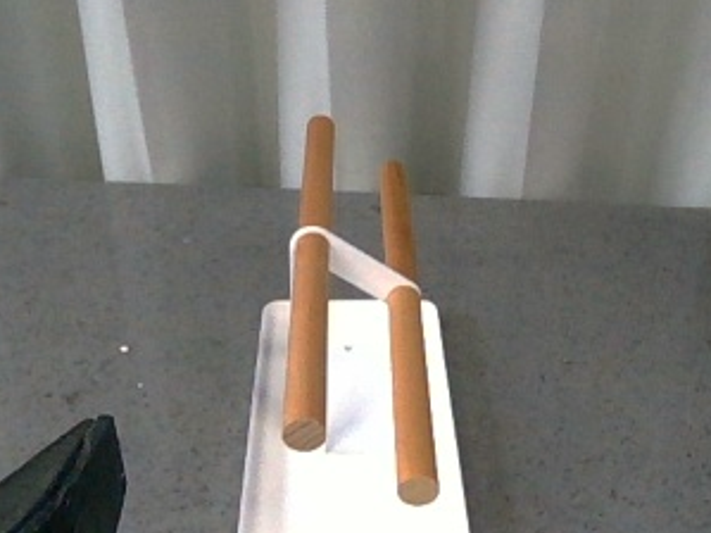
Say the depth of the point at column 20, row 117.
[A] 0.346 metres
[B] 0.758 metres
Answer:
B
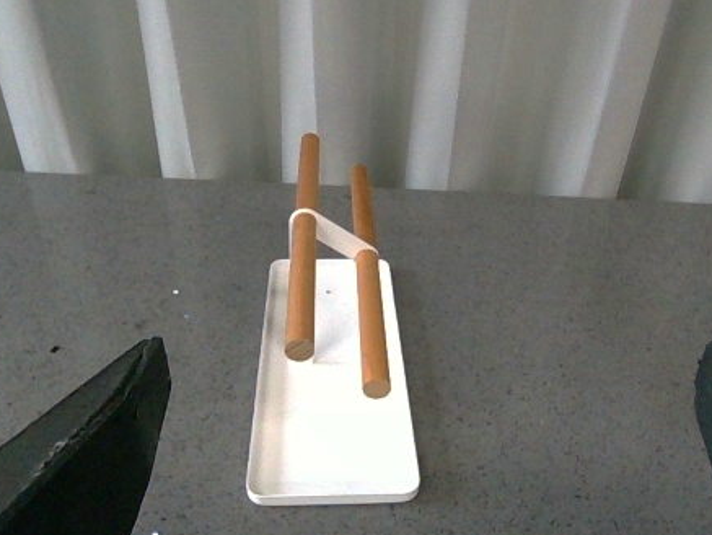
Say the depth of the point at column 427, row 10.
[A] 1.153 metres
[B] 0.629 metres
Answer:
B
